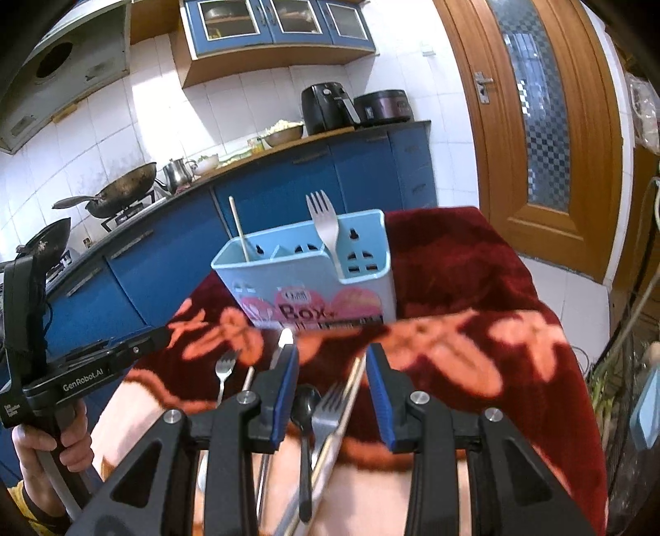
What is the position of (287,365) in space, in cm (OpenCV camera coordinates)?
(-1.8, 3.3, 10.1)

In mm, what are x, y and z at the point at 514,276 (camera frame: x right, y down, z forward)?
(227, -12, 254)

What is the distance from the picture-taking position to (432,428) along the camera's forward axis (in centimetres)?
6.2

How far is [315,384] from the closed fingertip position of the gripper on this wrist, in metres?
0.108

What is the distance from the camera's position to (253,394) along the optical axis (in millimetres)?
79

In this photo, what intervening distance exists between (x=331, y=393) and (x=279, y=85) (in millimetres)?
1531

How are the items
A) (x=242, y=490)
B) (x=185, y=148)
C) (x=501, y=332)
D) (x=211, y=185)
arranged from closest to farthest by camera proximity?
(x=242, y=490) < (x=501, y=332) < (x=211, y=185) < (x=185, y=148)

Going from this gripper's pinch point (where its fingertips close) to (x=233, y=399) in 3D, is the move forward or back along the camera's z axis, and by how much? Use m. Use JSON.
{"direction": "back", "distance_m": 0.054}

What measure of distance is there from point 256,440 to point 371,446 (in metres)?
0.129

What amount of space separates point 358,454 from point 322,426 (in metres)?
0.037

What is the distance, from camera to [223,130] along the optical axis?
1002 mm

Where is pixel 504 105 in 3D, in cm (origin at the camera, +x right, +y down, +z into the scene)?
(86.0, -89.4, 77.9)

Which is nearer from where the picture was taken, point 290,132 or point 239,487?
point 239,487

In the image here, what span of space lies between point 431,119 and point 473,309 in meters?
1.391

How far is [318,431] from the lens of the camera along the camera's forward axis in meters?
0.174

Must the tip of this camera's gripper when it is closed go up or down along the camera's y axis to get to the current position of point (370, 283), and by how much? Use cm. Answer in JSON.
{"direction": "up", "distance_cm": 3.9}

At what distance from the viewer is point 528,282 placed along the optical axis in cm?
24.6

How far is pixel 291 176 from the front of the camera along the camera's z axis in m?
0.805

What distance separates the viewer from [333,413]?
18.2 cm

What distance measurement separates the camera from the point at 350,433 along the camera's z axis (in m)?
0.173

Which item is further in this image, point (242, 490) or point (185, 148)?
point (185, 148)

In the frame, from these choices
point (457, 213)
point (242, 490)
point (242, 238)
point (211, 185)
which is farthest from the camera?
point (211, 185)

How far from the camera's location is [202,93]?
0.852 meters

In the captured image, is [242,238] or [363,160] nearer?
[242,238]

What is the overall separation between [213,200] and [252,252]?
48.2 cm

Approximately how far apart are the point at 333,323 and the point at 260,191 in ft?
2.060

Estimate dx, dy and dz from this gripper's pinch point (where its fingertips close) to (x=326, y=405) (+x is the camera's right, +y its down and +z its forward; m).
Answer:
(-0.005, 0.062, 0.063)
